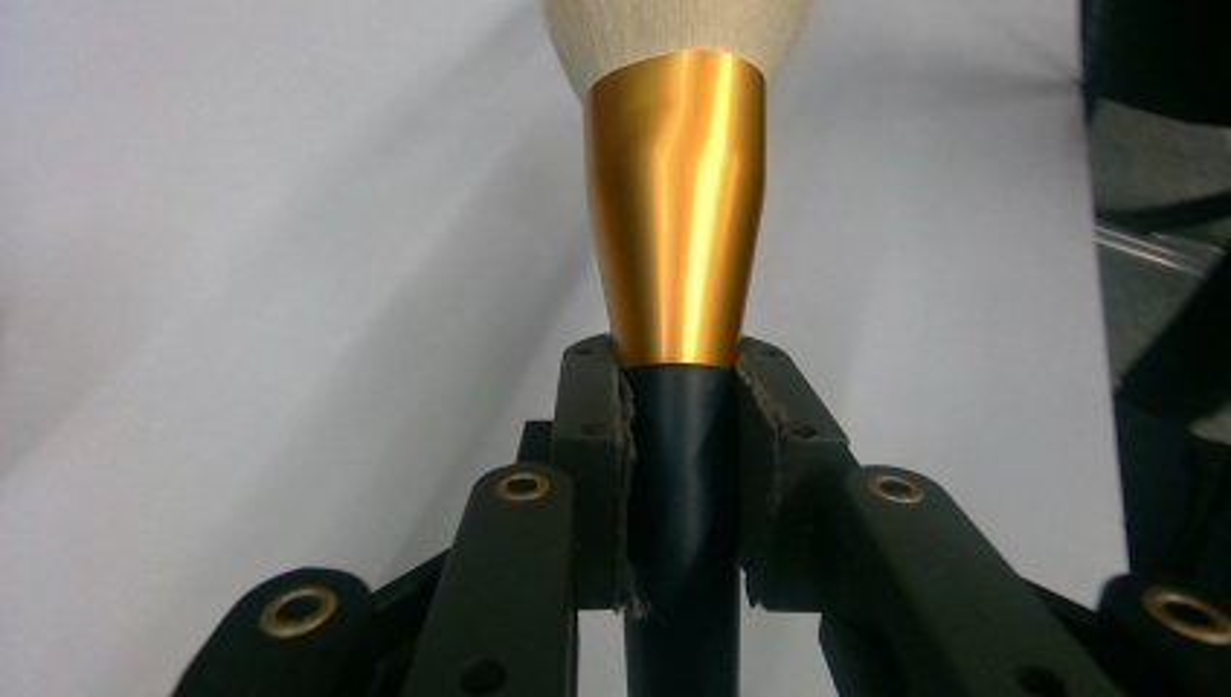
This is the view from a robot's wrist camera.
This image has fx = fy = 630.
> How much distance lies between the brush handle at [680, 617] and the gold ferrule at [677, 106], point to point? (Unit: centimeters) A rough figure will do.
6 cm.
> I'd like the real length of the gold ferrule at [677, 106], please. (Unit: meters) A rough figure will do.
0.04 m.
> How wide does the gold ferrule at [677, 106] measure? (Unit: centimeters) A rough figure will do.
2 cm.
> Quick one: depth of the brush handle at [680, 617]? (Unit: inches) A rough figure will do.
3 in.
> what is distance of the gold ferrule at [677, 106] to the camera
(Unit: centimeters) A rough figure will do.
8 cm.
